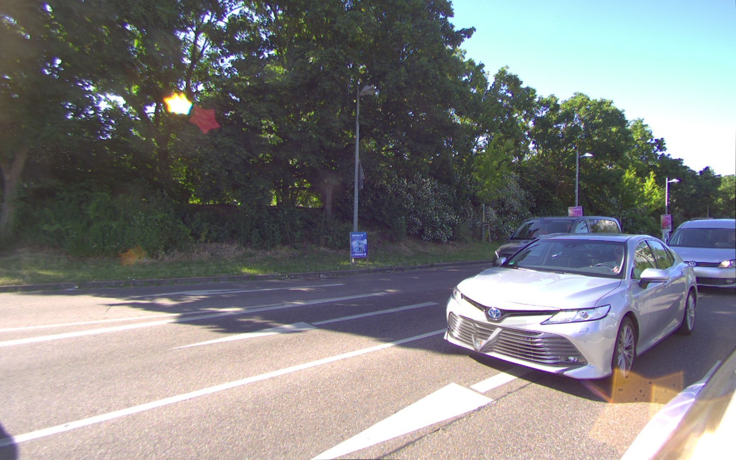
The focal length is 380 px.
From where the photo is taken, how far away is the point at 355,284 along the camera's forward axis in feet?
33.0

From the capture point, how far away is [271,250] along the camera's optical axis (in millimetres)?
14272

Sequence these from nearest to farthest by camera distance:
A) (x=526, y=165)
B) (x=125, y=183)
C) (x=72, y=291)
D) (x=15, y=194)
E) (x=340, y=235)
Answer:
1. (x=72, y=291)
2. (x=15, y=194)
3. (x=125, y=183)
4. (x=340, y=235)
5. (x=526, y=165)

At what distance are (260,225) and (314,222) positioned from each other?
93.0 inches

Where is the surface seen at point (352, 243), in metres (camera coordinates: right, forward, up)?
(-0.36, 13.47, -0.60)

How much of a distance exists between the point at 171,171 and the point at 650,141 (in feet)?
172

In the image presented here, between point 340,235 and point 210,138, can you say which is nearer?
point 210,138

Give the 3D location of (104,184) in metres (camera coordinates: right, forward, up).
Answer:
(-9.41, 13.84, 1.43)

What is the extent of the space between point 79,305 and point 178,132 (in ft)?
21.0

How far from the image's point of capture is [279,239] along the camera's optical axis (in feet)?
46.8

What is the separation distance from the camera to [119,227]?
469 inches

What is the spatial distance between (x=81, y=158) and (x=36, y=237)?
4.17 m

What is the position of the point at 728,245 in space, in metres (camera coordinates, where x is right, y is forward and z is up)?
(8.93, 9.31, -0.46)

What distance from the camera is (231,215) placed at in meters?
15.5

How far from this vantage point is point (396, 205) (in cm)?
1991

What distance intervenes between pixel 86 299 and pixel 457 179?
70.6ft

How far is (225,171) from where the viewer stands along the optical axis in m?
12.8

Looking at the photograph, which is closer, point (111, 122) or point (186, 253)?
point (111, 122)

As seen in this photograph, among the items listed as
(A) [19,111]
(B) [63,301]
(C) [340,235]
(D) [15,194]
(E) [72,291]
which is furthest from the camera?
(C) [340,235]

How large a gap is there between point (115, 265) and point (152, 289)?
2.93m

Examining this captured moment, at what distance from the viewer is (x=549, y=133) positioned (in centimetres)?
2881

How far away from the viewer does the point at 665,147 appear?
158 feet

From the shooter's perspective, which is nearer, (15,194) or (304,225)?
(15,194)
